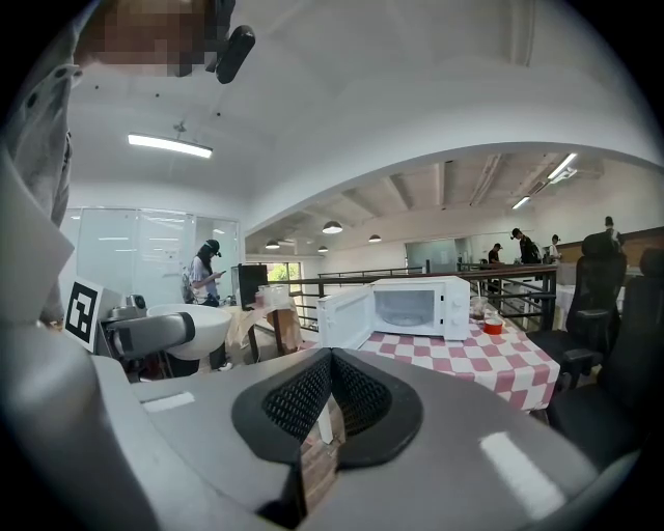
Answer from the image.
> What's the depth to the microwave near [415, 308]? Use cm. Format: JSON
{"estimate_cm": 83.4}
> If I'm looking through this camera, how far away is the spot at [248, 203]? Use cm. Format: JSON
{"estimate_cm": 321.2}
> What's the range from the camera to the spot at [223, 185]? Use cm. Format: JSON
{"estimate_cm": 278.3}
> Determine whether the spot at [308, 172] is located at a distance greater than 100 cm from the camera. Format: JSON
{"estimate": true}
